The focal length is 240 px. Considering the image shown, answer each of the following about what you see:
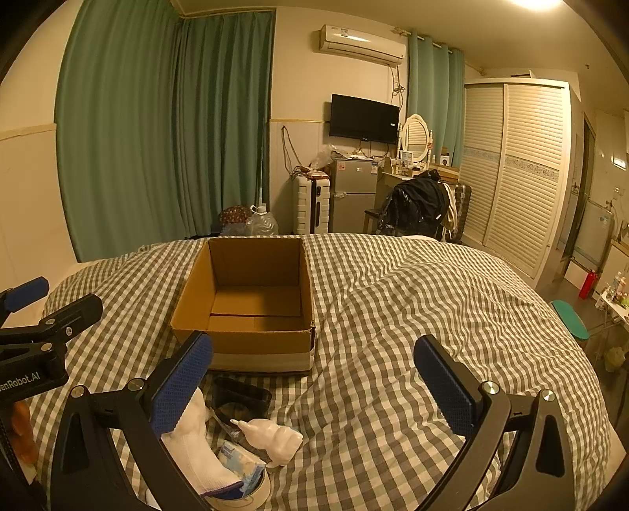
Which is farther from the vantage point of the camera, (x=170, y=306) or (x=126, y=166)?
(x=126, y=166)

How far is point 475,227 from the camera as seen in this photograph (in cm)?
237.5

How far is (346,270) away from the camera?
53.0cm

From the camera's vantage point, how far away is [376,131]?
212.4cm

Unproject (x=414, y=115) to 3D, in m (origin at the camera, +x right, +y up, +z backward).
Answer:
(1.067, 1.566, -2.066)

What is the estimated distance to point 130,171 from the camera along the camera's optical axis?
3.485ft

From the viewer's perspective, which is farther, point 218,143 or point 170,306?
point 218,143

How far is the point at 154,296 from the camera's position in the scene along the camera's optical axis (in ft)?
1.223

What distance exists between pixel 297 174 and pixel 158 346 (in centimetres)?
193.1

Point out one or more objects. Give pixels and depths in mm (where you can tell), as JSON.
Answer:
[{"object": "blue-printed tissue pack", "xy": [240, 466]}, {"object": "black case", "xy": [241, 397], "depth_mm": 249}, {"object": "small white figurine", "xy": [275, 436], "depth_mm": 199}]

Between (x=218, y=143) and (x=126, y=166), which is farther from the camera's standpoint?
(x=218, y=143)

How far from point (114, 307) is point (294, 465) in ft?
1.185

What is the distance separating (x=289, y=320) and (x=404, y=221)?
4.136 feet

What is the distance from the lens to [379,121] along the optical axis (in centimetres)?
207.5

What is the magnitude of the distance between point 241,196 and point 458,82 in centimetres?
293.3

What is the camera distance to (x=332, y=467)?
0.529 ft

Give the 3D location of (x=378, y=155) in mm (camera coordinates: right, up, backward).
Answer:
(665, 1111, -2275)

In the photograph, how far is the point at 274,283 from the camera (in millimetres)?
493
